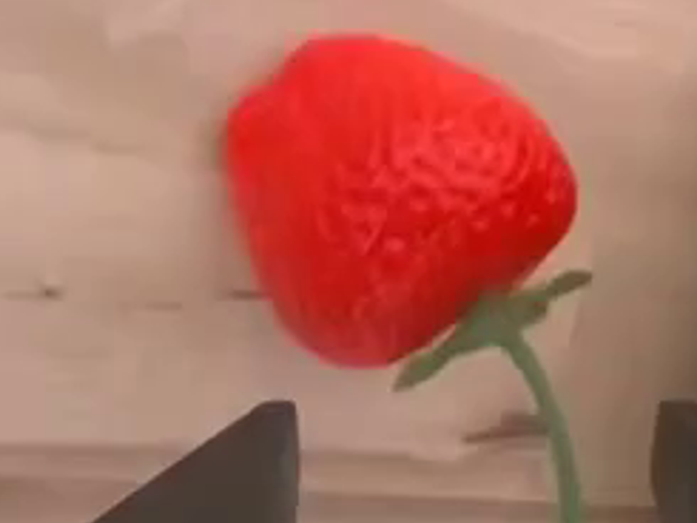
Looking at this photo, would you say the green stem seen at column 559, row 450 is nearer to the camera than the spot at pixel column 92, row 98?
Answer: no
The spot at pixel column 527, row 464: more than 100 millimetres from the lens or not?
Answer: yes
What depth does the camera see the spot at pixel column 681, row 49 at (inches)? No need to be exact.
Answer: approx. 6 inches
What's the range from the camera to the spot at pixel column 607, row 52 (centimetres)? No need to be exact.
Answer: approx. 15 centimetres
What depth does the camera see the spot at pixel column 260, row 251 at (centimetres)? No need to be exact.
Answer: approx. 12 centimetres
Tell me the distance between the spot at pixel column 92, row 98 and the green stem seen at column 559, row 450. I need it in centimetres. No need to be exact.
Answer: approx. 10 centimetres
